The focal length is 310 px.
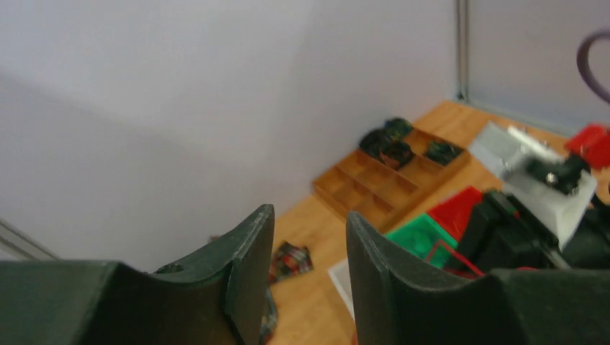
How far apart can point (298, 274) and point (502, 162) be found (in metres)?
0.622

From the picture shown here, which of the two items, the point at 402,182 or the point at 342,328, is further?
the point at 402,182

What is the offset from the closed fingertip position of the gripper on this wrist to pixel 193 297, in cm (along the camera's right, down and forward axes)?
(-2.0, 0.3, -9.5)

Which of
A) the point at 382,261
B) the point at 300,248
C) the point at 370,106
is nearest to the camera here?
the point at 382,261

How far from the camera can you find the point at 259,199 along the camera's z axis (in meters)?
0.849

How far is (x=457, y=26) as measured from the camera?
3.031 ft

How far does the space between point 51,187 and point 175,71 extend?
323 millimetres

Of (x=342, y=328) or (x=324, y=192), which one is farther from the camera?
(x=324, y=192)

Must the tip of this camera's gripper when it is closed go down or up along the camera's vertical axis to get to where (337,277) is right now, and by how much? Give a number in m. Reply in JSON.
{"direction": "down", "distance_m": 0.186}

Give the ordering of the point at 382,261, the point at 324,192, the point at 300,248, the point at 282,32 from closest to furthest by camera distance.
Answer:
the point at 382,261 → the point at 282,32 → the point at 300,248 → the point at 324,192

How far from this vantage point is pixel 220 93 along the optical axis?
670mm

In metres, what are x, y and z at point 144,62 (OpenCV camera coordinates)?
(-0.310, -0.210, 0.574)

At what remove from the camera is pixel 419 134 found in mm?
905

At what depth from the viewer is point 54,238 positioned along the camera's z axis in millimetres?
628

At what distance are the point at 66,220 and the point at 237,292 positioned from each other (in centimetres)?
72.0

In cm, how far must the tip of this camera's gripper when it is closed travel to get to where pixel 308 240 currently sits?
67.8

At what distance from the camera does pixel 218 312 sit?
0.227 feet

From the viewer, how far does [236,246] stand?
0.309 feet

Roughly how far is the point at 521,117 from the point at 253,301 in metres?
1.068

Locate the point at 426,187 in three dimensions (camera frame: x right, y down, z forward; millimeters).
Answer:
(283, 30, 755)

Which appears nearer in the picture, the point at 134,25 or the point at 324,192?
the point at 134,25

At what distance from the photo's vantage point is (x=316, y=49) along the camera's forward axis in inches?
29.01

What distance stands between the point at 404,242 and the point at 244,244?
0.625m

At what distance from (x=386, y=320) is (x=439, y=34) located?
40.30 inches

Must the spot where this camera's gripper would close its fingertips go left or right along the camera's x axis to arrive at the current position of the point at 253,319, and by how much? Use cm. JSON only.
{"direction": "left", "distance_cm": 2.0}

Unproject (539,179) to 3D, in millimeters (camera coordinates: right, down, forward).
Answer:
(131, 2, 176)

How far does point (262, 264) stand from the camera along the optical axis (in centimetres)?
12.9
